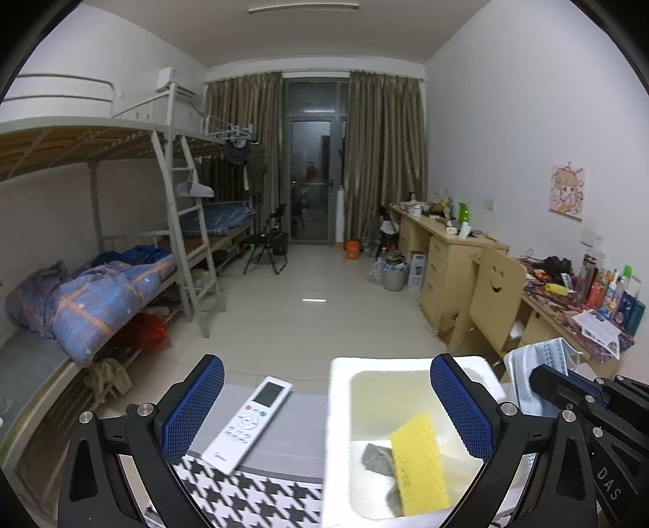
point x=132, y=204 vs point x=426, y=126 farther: Point x=426, y=126.
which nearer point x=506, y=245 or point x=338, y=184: Point x=506, y=245.
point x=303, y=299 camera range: 227 centimetres.
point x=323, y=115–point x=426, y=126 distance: 155 centimetres.
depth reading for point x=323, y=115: 314 centimetres.
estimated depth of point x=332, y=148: 334 centimetres.
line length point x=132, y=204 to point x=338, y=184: 281 centimetres.
